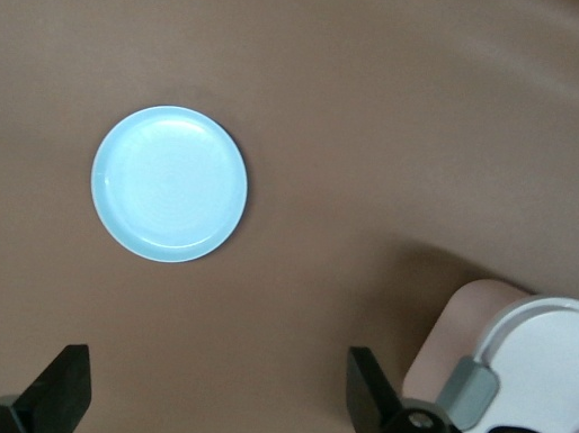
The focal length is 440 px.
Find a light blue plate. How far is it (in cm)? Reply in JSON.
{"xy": [168, 168], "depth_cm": 52.4}
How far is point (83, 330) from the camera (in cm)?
56.7
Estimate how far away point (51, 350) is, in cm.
57.4
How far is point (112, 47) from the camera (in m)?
0.515
